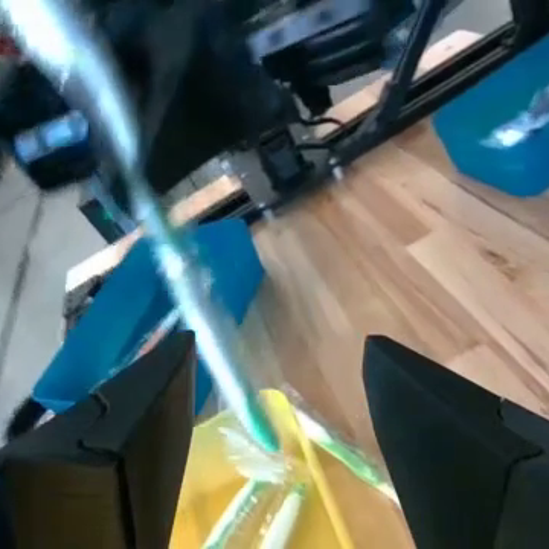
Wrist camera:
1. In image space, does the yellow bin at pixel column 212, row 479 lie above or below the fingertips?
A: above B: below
B: below
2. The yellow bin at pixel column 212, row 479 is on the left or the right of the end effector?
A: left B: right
A: left
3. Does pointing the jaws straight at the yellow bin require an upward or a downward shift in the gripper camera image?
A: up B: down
B: down
